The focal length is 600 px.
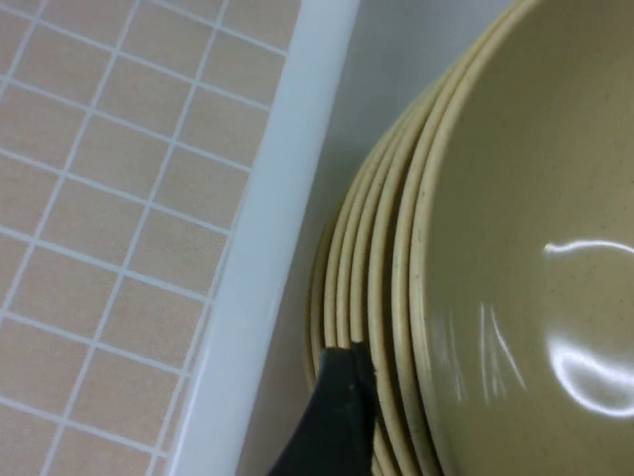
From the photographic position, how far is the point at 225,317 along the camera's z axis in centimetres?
19.4

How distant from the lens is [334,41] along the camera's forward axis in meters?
0.215

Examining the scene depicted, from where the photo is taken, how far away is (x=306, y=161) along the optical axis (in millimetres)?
204

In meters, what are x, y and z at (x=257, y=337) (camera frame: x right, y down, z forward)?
(-0.019, 0.032, 0.191)

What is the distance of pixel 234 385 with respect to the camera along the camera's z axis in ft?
0.615

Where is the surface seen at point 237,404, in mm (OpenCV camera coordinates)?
(-25, 52, 186)

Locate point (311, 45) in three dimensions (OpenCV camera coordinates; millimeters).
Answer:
(-2, -69, 214)

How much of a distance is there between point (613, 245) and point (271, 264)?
140 mm

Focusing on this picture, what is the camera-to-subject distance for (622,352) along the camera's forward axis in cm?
23.5

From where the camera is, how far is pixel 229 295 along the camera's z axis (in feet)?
0.643

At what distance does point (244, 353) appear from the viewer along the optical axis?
19.0 cm

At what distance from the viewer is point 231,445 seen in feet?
0.597

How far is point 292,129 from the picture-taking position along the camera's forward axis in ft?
0.674
